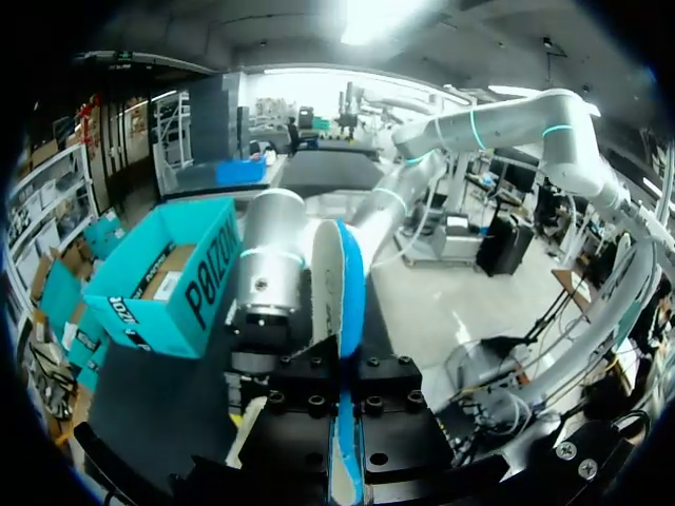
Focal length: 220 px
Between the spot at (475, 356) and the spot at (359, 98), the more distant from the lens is the spot at (359, 98).
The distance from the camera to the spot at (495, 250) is 1.73 m.
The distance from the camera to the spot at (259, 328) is 0.27 m.
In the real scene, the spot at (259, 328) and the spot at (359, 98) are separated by 1.29 m, point to point.
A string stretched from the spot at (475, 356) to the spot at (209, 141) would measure 2.18 m.
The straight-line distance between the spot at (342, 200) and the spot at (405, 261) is 0.97 m.
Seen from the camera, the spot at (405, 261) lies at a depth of 1.96 m.
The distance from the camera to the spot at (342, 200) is 1.26 m.
